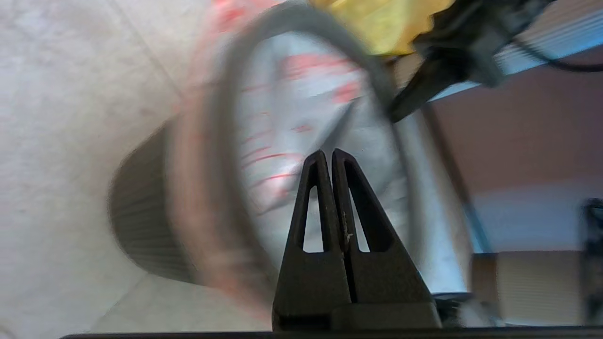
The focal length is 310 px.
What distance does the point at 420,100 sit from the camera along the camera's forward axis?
307mm

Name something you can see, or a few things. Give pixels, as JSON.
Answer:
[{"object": "bag", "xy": [292, 108]}]

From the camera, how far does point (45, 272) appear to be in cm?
31.1

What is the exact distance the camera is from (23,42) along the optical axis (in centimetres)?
33.3

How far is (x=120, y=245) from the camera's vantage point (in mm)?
359

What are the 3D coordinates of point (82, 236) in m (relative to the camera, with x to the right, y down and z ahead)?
(-0.243, 0.070, 0.339)

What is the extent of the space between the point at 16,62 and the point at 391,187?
41.8 centimetres

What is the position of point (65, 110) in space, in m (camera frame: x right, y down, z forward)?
(-0.270, -0.072, 0.349)

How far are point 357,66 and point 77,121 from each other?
32.4cm

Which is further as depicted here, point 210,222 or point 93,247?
point 93,247

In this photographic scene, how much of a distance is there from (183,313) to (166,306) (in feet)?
0.090

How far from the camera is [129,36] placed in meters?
0.417

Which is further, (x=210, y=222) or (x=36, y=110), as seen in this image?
(x=36, y=110)

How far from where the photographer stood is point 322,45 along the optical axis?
0.262m

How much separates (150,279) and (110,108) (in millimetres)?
219

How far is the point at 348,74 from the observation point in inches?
11.41

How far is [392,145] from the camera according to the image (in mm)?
330
